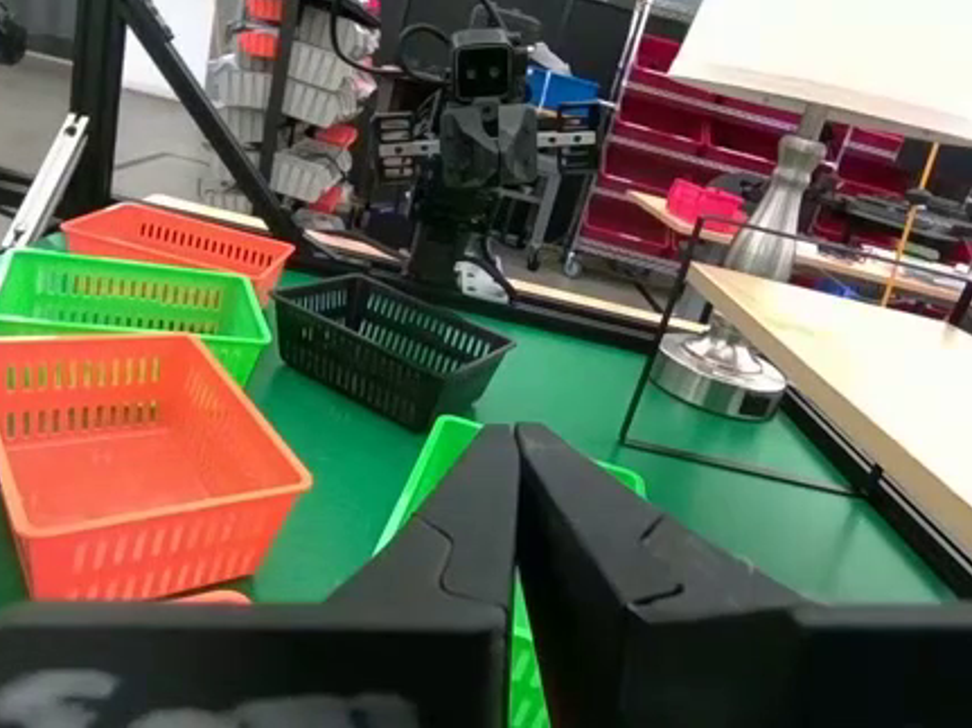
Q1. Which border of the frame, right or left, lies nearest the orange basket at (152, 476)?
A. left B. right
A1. A

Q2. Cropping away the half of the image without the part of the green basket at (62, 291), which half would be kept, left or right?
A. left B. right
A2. A

